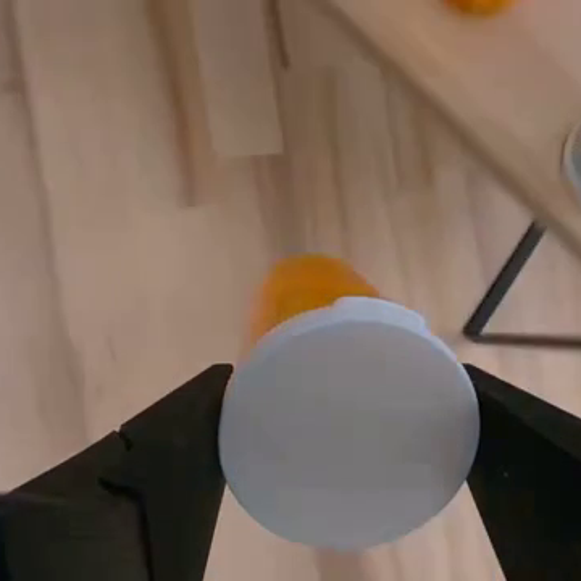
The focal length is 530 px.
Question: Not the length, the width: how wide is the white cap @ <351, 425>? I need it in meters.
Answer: 0.041

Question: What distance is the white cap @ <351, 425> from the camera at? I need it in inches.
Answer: 3.2

